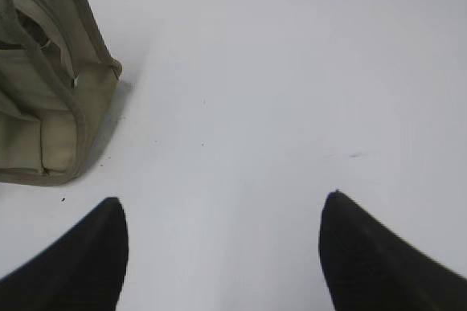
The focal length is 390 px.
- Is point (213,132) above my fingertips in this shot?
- Yes.
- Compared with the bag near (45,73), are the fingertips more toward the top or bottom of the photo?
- Bottom.
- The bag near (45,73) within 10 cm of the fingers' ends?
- No.
